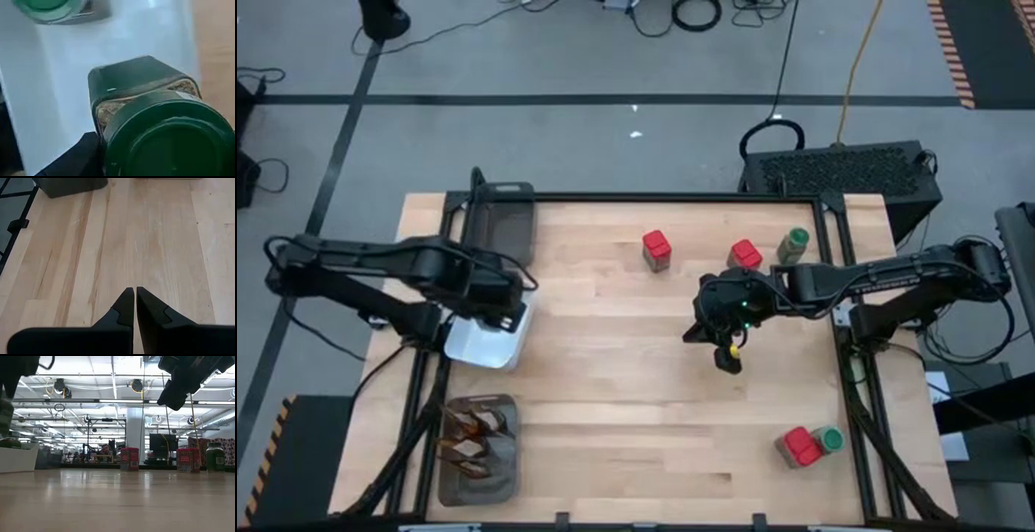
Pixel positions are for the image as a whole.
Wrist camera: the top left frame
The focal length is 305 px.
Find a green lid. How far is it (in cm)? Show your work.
Location: (167, 164)
Opposite edges: (105, 160), (233, 160)
Span in pixels = 233 - 105 = 128 px
Actual span ≈ 3.9 cm
Depth = focal length · actual span / span in pixels = 305 · 3.9 / 128 = 9.3 cm
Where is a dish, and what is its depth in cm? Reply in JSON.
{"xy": [147, 26], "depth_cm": 27.4}
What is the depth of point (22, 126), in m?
0.248
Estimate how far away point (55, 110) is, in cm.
28.3
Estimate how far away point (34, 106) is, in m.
0.260
